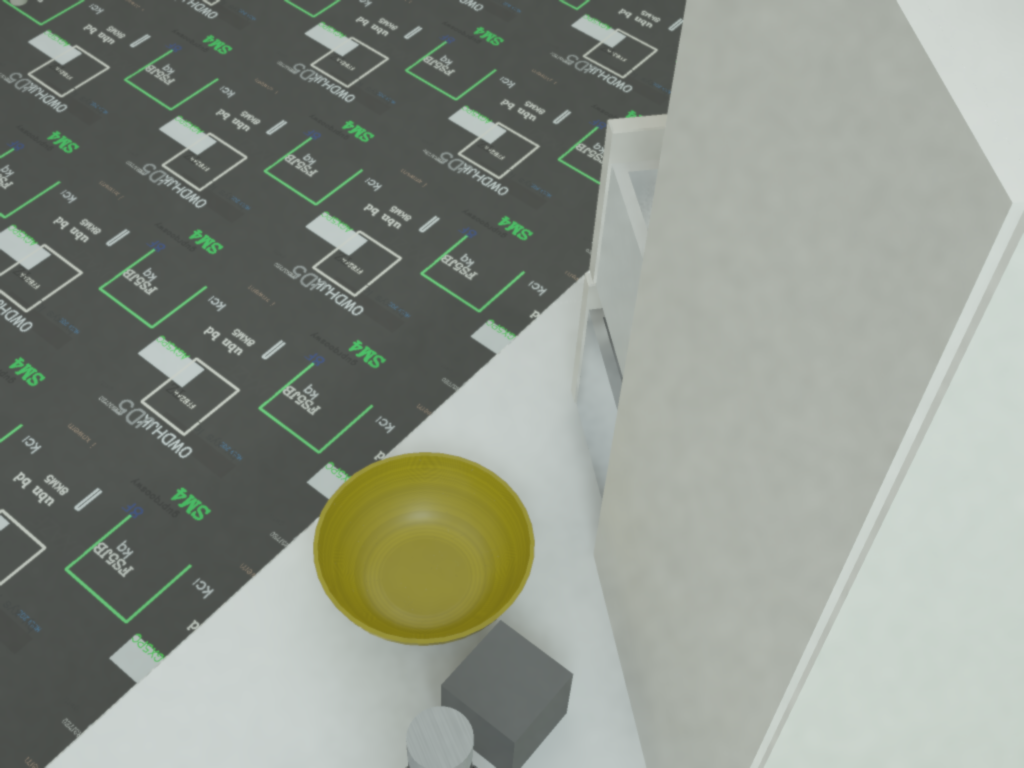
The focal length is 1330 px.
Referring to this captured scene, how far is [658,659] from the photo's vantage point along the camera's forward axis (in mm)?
760

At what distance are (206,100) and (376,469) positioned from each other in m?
1.360

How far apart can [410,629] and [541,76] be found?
1.463 metres

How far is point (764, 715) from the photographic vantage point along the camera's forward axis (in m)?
0.571

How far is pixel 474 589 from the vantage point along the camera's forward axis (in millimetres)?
895

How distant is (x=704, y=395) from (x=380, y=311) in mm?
1278

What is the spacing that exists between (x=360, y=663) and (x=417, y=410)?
89.5cm

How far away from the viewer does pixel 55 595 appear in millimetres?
1562

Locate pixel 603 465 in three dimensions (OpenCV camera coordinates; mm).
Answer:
(63, 56, 919)

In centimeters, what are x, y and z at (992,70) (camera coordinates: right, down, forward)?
(12.8, -8.3, 35.4)

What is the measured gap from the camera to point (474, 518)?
916mm

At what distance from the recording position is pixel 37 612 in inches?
60.93

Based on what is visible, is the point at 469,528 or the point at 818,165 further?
the point at 469,528

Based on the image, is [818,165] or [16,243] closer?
[818,165]

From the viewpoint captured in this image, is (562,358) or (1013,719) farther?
(562,358)

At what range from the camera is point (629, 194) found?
2.539 feet

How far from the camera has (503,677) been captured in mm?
801
